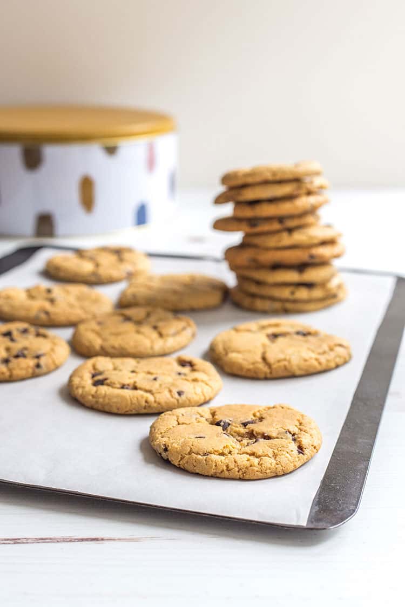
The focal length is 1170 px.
Query: real length of the golden brown cookie near 237,440? Answer in centimeters. Roughly is fine. Say it as you would aloud.
Result: Nine centimetres.
Query: How far away from the viewer does the golden brown cookie near 237,440 sit? Answer in centimeters. Roughly is fine. Say it as you would aloud.
Result: Fifty-eight centimetres.
Query: need width of the stack of cookies near 282,239
Answer in centimeters. Roughly is fine. Say it as you would aloud.
Result: Nine centimetres.
Query: What depth would a depth sensor at the camera report for the stack of cookies near 282,239? Answer in centimeters. Roughly is fine. Say it as you would aloud.
Result: Seventy-four centimetres.
